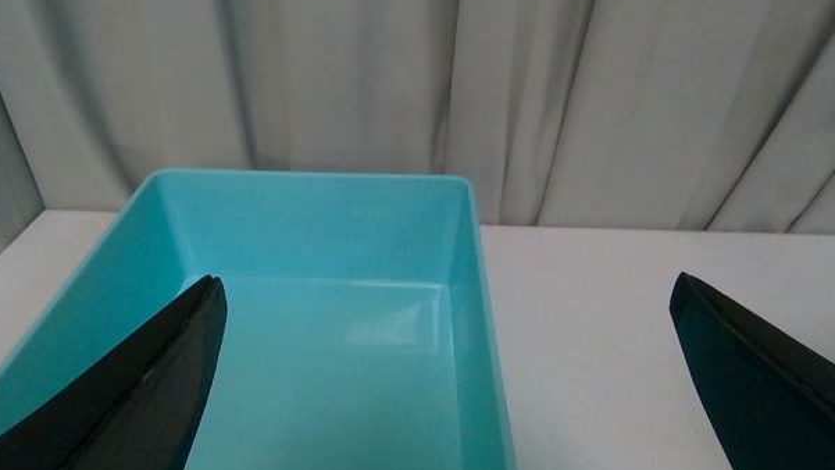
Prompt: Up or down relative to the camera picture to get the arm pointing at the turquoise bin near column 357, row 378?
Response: Down

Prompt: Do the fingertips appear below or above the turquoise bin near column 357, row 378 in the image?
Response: Above

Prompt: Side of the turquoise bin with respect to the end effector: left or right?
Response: Left

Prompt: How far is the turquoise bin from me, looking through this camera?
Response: About 38.0 cm

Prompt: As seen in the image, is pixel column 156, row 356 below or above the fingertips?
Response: Below

